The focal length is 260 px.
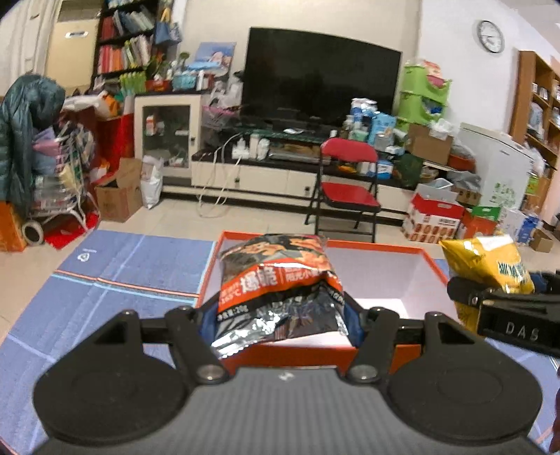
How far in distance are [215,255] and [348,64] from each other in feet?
5.393

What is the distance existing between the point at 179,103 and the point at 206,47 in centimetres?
70.8

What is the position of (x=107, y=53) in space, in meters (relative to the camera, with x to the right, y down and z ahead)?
(-1.441, -1.422, 1.314)

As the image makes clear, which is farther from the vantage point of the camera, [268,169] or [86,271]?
[268,169]

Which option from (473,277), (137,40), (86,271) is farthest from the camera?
(137,40)

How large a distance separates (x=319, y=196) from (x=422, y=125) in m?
0.982

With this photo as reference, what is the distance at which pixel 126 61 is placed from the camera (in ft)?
4.515

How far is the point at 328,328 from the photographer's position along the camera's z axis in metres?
0.121

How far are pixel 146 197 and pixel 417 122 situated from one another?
1881 millimetres

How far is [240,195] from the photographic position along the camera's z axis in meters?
1.514

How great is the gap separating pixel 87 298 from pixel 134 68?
1908 mm

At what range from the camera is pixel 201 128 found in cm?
147.3

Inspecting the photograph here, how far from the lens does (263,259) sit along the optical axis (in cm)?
13.7

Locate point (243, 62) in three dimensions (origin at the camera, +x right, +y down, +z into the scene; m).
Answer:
(-0.350, -1.320, 1.689)

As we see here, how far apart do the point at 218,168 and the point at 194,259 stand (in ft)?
3.682

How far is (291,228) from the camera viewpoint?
4.698 feet

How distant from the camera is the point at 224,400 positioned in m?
0.050

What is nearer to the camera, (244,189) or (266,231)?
(266,231)

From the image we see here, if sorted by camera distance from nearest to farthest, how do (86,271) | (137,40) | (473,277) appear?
1. (473,277)
2. (86,271)
3. (137,40)

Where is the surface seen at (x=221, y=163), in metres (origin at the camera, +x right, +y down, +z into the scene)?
(-0.388, -0.395, 1.431)

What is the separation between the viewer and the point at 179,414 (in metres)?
0.045

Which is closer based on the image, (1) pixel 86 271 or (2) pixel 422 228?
(1) pixel 86 271

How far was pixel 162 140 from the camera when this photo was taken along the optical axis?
1.524m
